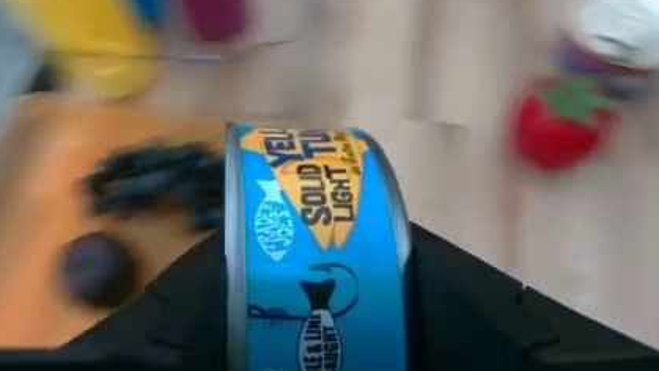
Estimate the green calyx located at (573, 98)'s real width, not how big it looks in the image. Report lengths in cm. 3.5 centimeters
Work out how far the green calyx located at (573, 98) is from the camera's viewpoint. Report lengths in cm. The camera is 33.0 centimeters from the green calyx located at (573, 98).
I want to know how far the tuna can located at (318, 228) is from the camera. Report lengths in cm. Roughly 8.8 centimeters.
